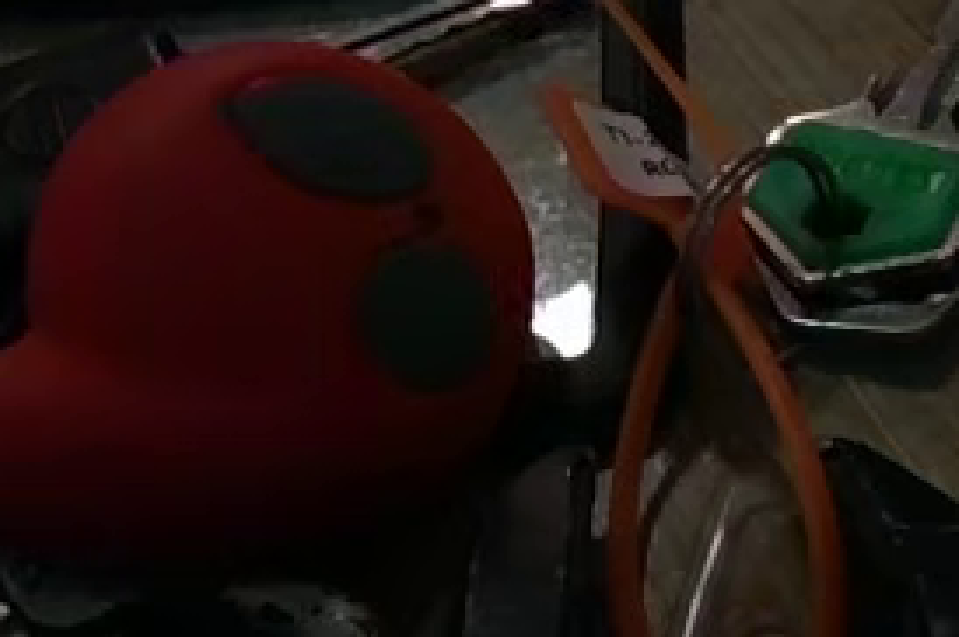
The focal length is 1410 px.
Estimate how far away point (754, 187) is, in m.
0.134
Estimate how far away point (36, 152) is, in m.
0.124
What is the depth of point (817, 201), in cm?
13.3
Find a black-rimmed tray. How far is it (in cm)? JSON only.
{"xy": [183, 5], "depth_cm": 16.5}
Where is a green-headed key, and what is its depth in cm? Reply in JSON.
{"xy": [876, 197], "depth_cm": 13.3}
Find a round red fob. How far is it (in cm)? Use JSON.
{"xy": [236, 302], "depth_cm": 10.4}
